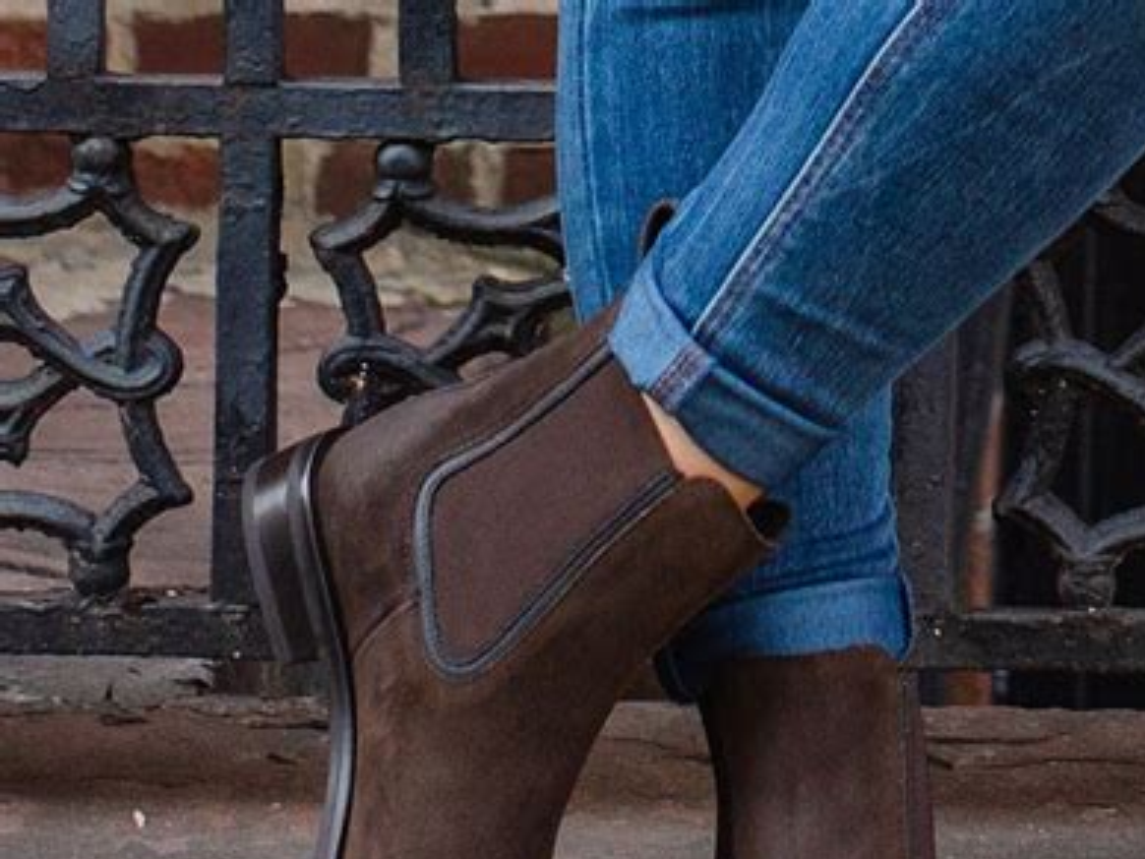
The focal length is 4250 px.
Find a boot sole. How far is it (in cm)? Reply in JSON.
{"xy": [326, 639], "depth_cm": 142.7}
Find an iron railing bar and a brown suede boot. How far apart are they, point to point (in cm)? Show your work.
Iron railing bar: at (246, 343), depth ≈ 172.8 cm
Brown suede boot: at (476, 709), depth ≈ 137.2 cm
Difference in the image plane ≈ 18.6 cm
Depth difference = 172.8 - 137.2 = 35.6 cm
Total distance = √(difference in the image plane² + depth difference²) = √(18.6² + 35.6²) = 40.2 cm
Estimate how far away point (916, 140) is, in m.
1.260
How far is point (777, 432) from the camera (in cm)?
130.9
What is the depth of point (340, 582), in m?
1.418
